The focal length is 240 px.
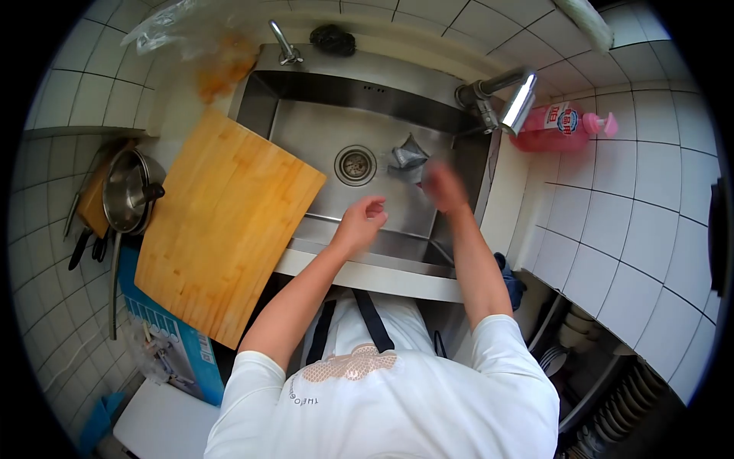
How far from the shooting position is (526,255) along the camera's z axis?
44.1 cm

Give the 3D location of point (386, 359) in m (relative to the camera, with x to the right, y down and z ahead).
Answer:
(0.026, 0.166, 0.289)

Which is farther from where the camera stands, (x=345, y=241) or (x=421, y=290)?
(x=421, y=290)

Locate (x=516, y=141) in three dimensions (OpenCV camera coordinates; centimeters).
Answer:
(34.1, -21.9, 42.8)

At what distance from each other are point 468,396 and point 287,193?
439 mm

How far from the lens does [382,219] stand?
16.02 inches

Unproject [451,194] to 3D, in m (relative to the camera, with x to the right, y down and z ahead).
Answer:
(0.164, -0.084, 0.435)

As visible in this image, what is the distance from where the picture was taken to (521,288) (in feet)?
1.694

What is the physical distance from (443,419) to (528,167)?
1.782 ft

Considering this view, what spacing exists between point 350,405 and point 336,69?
1.820 feet

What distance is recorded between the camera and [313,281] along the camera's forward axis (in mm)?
337

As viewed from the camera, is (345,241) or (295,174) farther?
(295,174)

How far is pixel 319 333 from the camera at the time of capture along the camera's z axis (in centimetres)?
47.6

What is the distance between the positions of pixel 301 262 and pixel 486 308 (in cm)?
36.5

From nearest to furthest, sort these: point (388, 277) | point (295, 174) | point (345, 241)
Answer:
point (345, 241)
point (295, 174)
point (388, 277)

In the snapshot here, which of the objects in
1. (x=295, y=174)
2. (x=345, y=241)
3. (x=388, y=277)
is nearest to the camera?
(x=345, y=241)

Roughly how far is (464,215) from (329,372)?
36.1cm

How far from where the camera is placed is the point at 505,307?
1.133ft

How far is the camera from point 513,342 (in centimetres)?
25.2

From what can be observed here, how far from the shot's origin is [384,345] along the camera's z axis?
0.389 meters

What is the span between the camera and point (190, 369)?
1.695ft

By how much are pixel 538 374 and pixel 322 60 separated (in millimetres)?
633
